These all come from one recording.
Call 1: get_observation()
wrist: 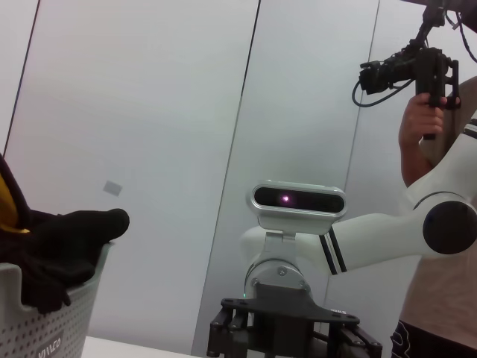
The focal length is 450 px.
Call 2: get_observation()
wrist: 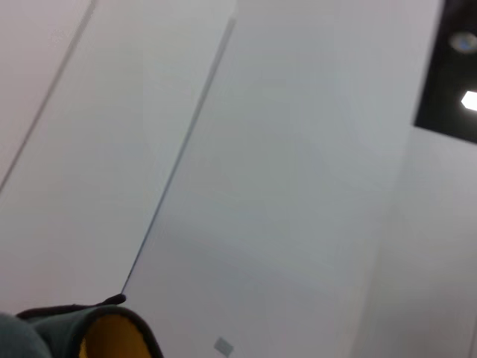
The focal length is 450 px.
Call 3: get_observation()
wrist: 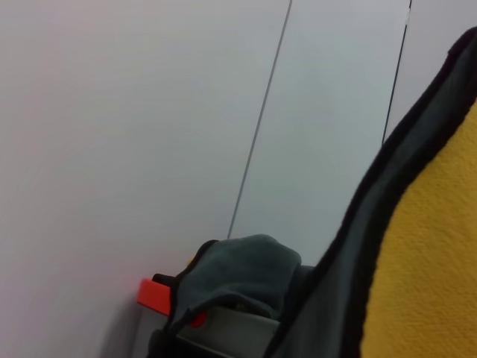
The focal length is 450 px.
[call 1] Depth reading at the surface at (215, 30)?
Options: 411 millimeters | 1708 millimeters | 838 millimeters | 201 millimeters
838 millimeters
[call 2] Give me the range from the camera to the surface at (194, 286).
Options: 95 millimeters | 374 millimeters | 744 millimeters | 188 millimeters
744 millimeters
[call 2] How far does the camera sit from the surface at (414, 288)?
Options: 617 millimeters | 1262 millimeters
1262 millimeters
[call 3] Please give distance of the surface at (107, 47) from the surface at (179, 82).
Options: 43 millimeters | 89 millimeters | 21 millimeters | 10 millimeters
89 millimeters
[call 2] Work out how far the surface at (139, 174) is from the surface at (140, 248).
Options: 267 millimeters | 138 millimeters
138 millimeters
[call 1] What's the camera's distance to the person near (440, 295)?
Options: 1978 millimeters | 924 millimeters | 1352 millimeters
924 millimeters
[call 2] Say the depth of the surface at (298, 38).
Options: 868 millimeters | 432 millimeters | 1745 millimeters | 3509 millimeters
868 millimeters
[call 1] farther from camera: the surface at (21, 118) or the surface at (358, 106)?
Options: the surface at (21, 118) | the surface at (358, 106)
the surface at (358, 106)
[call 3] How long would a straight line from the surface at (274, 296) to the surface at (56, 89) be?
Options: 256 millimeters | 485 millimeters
256 millimeters
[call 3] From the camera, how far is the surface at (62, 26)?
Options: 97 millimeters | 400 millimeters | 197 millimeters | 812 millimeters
400 millimeters
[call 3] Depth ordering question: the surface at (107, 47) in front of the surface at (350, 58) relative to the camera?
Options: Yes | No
Yes
